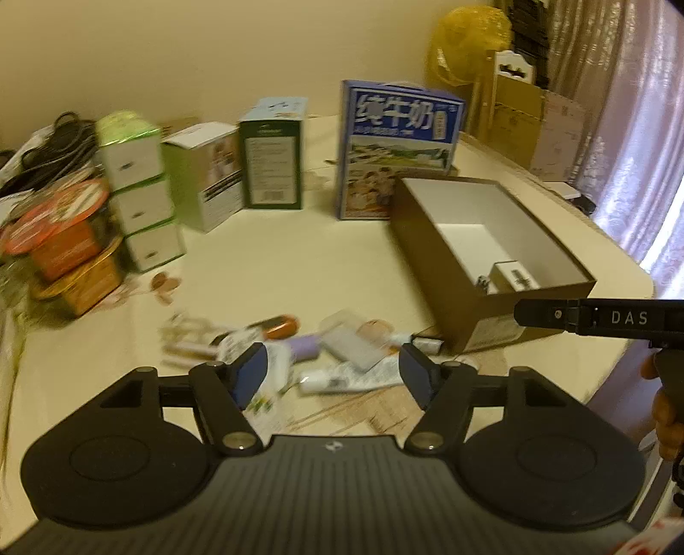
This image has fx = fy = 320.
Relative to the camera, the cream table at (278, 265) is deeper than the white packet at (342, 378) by 17.5 centimeters.
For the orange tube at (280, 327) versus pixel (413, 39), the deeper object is pixel (413, 39).
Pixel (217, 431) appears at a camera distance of 6.2 centimeters.
